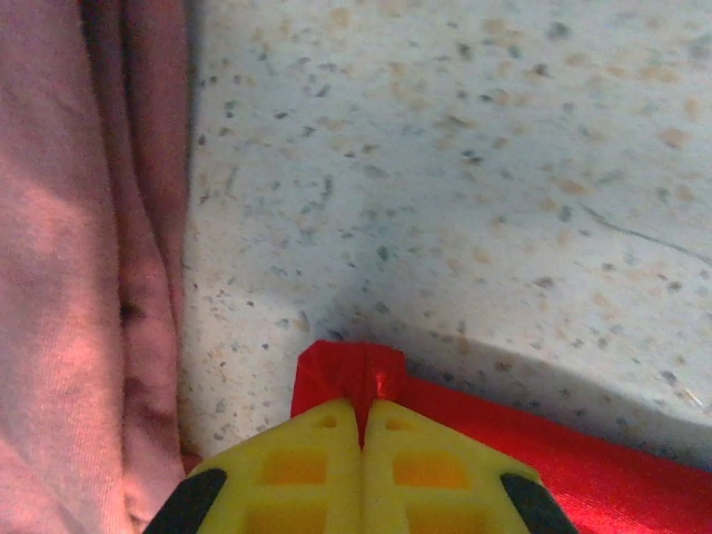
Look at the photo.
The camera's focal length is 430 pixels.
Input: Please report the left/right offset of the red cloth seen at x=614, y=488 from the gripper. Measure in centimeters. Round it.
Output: right by 6 cm
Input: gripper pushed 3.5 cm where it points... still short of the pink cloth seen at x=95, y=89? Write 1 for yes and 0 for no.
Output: 0
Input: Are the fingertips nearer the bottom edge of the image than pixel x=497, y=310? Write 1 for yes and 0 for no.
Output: 1
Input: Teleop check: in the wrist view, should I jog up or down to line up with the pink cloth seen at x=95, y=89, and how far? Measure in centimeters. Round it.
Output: up by 7 cm
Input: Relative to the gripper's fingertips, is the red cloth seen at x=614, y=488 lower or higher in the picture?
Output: lower
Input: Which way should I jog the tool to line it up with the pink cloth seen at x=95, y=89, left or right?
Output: left
